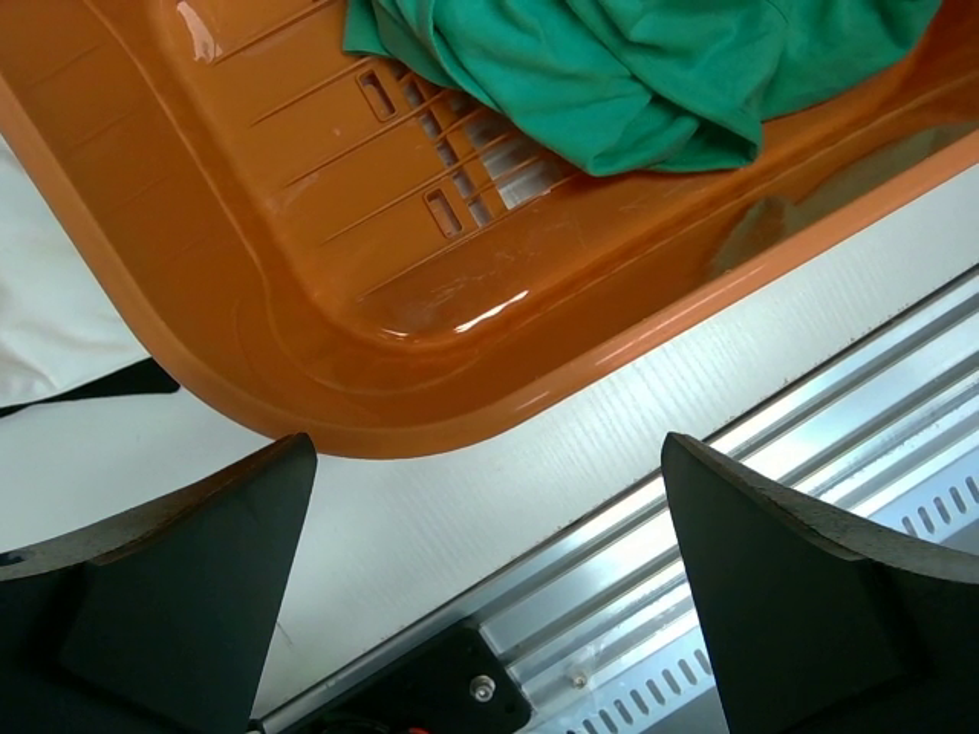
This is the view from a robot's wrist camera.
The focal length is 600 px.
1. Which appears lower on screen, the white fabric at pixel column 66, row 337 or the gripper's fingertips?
The gripper's fingertips are lower in the shot.
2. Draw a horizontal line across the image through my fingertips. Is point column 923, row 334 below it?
No.
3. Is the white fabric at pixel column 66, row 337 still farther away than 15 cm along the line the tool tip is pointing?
no
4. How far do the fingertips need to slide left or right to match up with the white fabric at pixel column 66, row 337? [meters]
Something like 0.196 m to the left.
